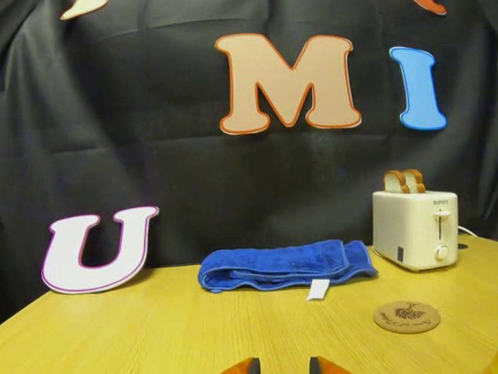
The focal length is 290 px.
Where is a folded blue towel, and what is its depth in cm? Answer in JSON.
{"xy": [287, 264], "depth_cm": 58.0}
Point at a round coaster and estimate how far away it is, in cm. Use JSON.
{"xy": [406, 317], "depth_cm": 36.4}
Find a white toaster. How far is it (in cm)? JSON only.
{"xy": [416, 227], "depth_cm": 53.4}
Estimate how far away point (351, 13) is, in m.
0.618
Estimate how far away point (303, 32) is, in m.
0.619
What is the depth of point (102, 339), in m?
0.320
